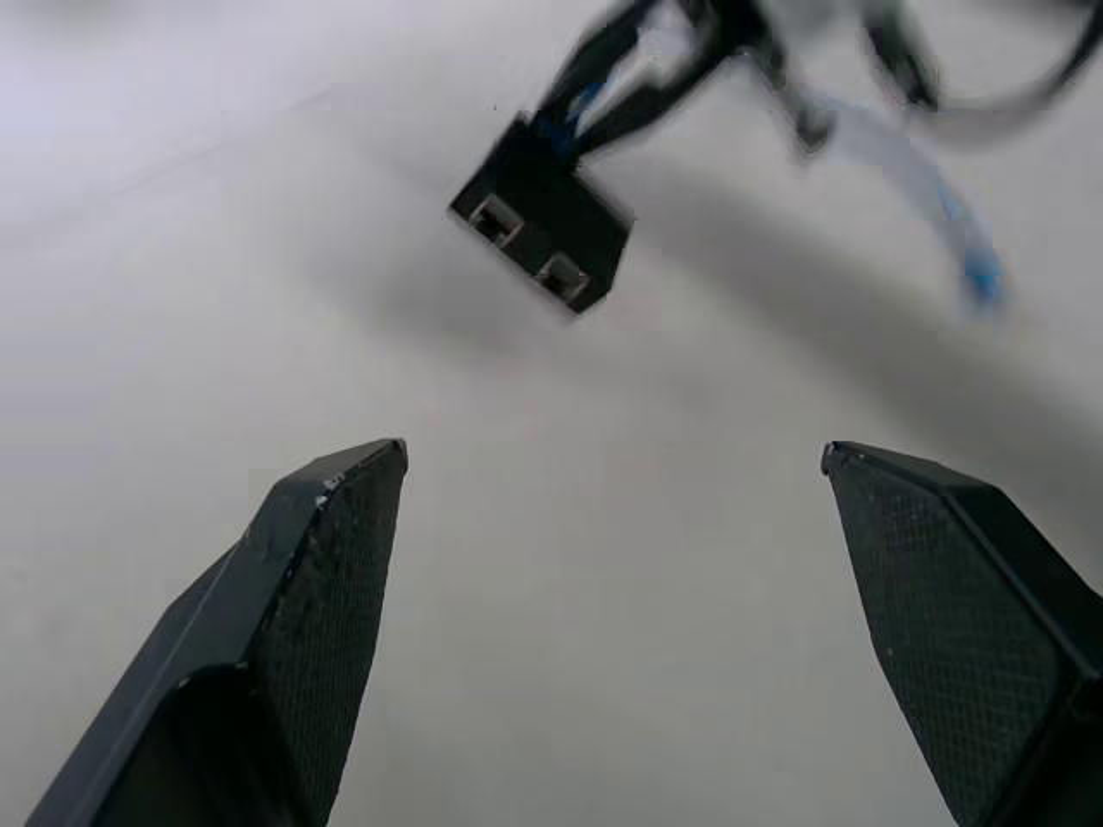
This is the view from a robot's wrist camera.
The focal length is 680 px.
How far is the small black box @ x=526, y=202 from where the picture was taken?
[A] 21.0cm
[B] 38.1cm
A
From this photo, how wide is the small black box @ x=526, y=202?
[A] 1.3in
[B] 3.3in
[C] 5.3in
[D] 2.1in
D
